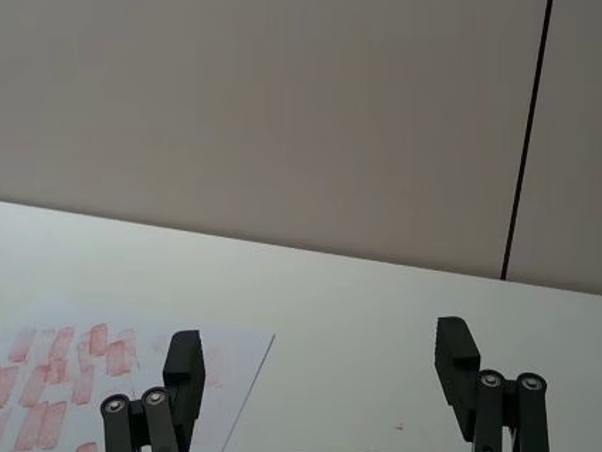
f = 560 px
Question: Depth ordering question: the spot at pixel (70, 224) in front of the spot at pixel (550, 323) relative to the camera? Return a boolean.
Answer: false

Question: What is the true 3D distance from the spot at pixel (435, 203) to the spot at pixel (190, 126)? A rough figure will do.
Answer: 25 cm

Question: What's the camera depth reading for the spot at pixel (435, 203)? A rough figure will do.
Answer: 53 cm

